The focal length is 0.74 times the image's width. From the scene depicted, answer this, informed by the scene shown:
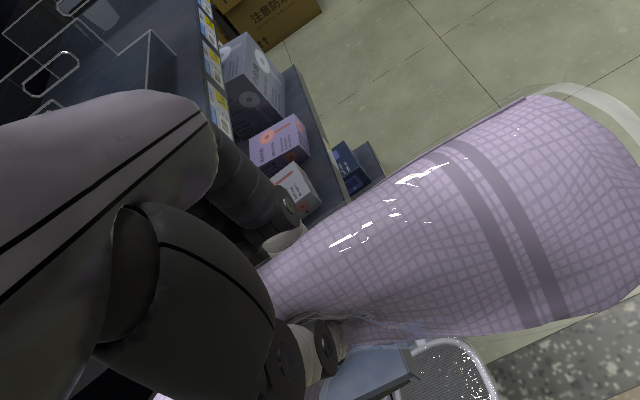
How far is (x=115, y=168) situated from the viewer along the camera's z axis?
78 mm

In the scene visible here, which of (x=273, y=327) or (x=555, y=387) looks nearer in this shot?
(x=273, y=327)

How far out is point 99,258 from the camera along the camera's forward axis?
0.212 ft

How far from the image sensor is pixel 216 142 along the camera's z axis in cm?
13.0

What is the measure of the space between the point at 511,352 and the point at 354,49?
1453 millimetres

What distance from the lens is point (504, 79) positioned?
1578 millimetres

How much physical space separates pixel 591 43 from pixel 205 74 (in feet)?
4.423

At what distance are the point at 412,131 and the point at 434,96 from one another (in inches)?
6.23

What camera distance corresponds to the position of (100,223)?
0.068 metres

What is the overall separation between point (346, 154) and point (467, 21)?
809mm

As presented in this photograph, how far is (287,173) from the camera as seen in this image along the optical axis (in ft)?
3.301

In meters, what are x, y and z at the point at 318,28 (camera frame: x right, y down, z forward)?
(-0.007, -0.848, 2.373)

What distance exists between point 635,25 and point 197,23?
1355 mm

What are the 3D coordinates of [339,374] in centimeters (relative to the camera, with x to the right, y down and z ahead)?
(3.1, 27.5, 75.6)

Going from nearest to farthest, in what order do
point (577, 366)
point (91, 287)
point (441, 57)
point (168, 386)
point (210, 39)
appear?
point (91, 287), point (168, 386), point (210, 39), point (577, 366), point (441, 57)

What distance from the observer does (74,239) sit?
2.42 inches

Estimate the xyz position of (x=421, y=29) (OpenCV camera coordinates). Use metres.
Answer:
(0.411, -0.691, 1.945)

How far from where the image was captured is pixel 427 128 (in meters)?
1.641

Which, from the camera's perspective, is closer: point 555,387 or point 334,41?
point 555,387

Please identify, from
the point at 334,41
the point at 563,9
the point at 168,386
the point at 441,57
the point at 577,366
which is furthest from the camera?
the point at 334,41

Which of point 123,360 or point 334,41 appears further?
point 334,41

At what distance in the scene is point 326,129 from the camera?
1.922 m

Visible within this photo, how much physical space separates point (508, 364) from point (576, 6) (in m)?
1.194
